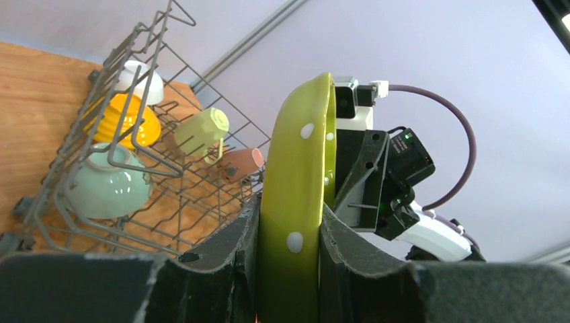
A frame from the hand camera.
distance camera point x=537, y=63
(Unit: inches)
Approximately 29.8in.

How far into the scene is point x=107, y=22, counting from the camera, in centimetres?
Approximately 58.5cm.

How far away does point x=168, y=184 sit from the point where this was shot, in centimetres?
Approximately 63.1cm.

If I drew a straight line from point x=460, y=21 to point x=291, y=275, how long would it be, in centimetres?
Approximately 94.4cm.

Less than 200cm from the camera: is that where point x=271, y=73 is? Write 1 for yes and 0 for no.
1

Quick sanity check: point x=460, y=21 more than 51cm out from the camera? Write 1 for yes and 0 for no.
1

